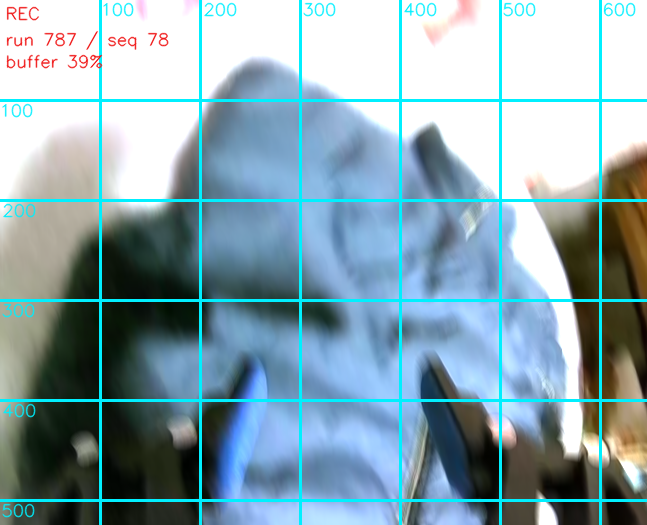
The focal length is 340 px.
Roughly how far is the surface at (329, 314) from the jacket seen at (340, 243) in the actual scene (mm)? Roughly 41 mm in a straight line.
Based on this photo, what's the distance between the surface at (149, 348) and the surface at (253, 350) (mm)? Around 54 mm.
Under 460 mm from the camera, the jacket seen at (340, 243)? Yes.
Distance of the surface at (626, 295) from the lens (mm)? Close to 769 mm.
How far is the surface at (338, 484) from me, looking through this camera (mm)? It's 162 mm away.
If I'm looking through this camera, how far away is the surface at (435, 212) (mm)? The depth is 245 mm.
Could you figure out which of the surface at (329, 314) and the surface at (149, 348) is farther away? It would be the surface at (329, 314).
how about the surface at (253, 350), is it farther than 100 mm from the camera Yes.
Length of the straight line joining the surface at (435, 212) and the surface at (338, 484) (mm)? The distance is about 200 mm.
